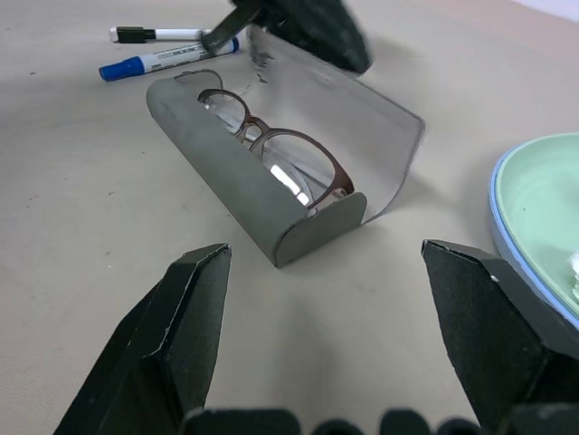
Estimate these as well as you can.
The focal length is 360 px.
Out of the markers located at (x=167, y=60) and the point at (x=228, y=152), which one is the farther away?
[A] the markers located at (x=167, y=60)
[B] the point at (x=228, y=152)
A

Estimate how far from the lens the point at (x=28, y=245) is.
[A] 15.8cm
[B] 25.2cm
A

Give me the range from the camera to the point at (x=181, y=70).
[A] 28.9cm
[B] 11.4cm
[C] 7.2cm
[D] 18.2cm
A

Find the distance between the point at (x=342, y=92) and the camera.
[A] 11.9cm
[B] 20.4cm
B

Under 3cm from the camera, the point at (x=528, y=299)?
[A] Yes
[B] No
B

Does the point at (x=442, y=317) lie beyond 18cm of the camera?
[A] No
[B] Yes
A

